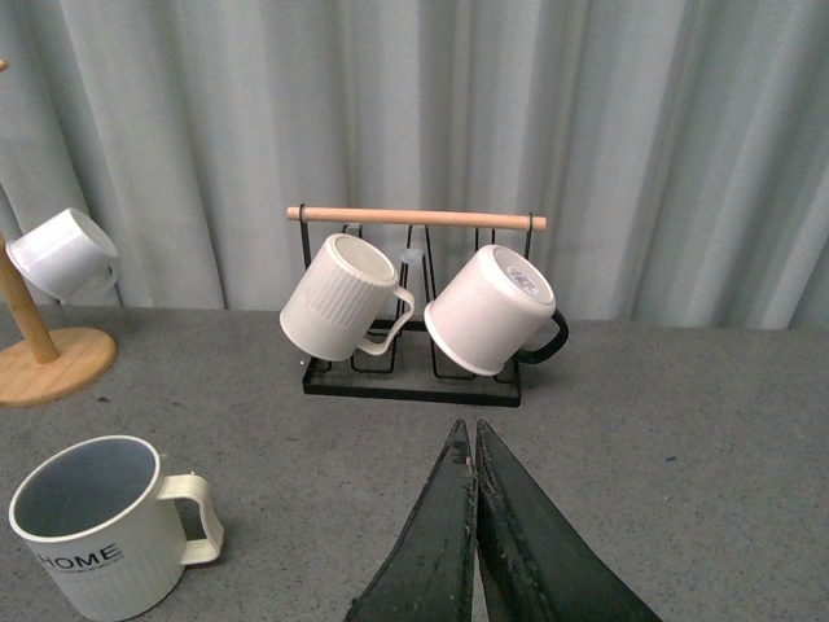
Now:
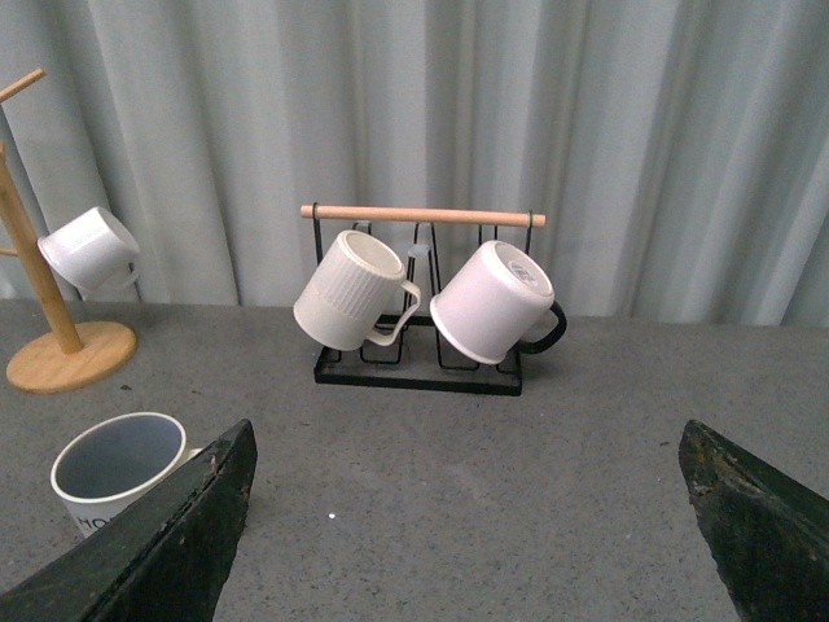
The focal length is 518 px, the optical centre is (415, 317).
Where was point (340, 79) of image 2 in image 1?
[328, 72]
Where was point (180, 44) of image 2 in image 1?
[157, 35]
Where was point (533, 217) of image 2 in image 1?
[533, 219]
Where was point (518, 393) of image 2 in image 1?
[517, 404]
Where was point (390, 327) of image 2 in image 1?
[383, 333]
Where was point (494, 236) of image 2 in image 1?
[491, 239]
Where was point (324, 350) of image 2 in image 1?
[313, 359]
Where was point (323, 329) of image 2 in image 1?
[310, 339]
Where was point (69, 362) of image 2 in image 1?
[43, 372]
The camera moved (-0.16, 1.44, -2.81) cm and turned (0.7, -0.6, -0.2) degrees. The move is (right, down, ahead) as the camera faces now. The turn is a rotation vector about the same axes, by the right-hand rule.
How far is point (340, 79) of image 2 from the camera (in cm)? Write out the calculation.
Same point in image 1: (328, 72)
Lens distortion: small
Without the rotation = (328, 72) rotated by (-0.7, 0.6, 0.2) degrees = (335, 80)
Parallax in x = 335 - 340 = -5 px, too small to triangulate
Depth by eye ≈ 57.8 cm
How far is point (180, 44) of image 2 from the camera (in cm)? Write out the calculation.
Same point in image 1: (157, 35)
Lens distortion: small
Without the rotation = (157, 35) rotated by (-0.7, 0.6, 0.2) degrees = (166, 44)
Parallax in x = 166 - 180 = -14 px
Pixels from centre = 166 - 415 = -249 px
Depth = (focal length * move right - pixels from centre * move ahead) / parallax = (518 * (-0.16) - (-249) * (-2.81)) / (-14) = (-82.88 - 699.69) / (-14) = -782.57 / (-14) = 55.9 cm
